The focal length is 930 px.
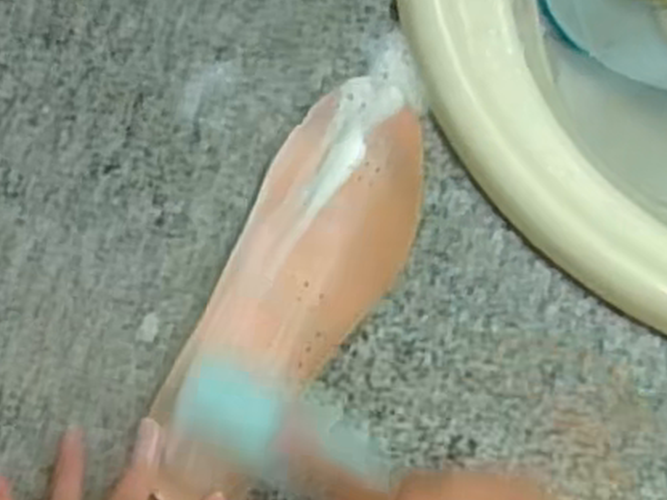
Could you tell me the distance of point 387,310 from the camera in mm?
489

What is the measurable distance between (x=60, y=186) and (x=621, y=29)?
13.96 inches

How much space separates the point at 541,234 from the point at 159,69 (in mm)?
219

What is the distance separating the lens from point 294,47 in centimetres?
49.9

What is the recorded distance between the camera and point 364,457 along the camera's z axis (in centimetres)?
47.8

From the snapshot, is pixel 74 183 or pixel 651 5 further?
pixel 651 5

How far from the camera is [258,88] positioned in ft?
1.62

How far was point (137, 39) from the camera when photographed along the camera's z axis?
49.4 centimetres

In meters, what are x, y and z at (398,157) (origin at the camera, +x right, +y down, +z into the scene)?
(0.033, -0.048, 0.486)

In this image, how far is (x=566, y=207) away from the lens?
49.6cm

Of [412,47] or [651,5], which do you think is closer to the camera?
[412,47]

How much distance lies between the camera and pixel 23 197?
1.577 feet

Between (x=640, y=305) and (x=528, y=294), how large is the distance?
0.182 feet

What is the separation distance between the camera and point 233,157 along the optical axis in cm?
49.2

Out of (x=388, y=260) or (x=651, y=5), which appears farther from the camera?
(x=651, y=5)

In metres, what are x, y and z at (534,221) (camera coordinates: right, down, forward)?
(0.102, -0.015, 0.494)

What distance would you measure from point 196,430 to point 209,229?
0.10m

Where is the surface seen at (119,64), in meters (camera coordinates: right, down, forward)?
(-0.116, -0.101, 0.491)

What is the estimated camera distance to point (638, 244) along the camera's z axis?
502 millimetres

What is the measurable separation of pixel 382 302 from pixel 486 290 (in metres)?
0.05

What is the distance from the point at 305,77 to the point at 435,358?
16.2 cm
